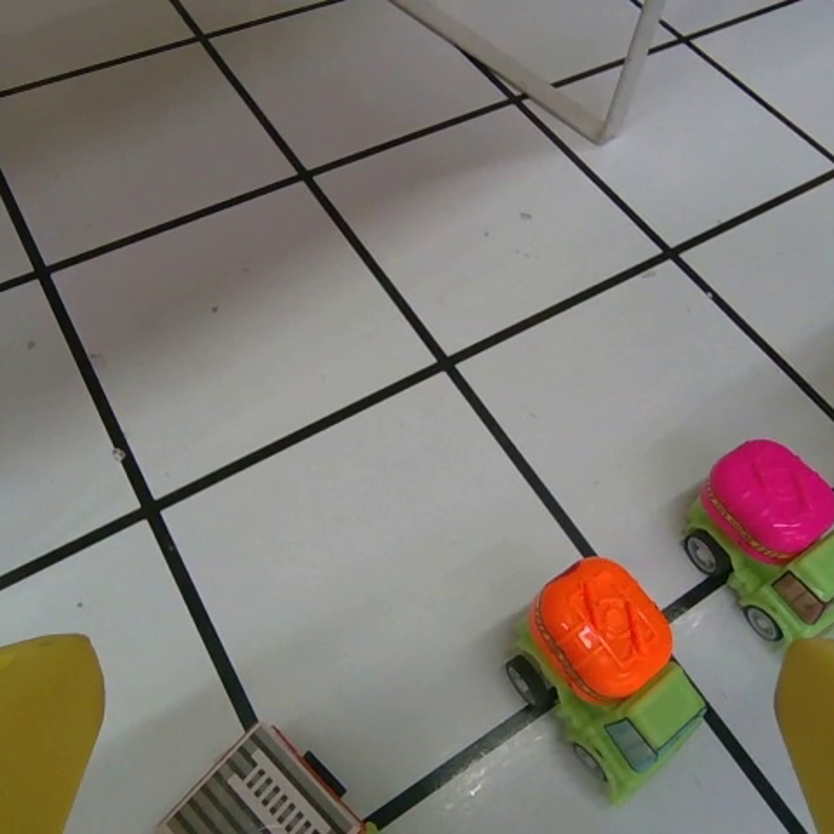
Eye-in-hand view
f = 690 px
how far sideways is the pink-topped vehicle at pixel (763,516) from the tool tip
Options: left: 8 centimetres | right: 8 centimetres
right: 8 centimetres
In this picture, the orange-topped green vehicle at pixel (593,659) is left of the gripper or right?
Options: right | left
right
Along the gripper's axis, how far is the orange-topped green vehicle at pixel (593,659) ahead of the jaws?
Options: 11 centimetres | 2 centimetres | 4 centimetres | 7 centimetres
4 centimetres
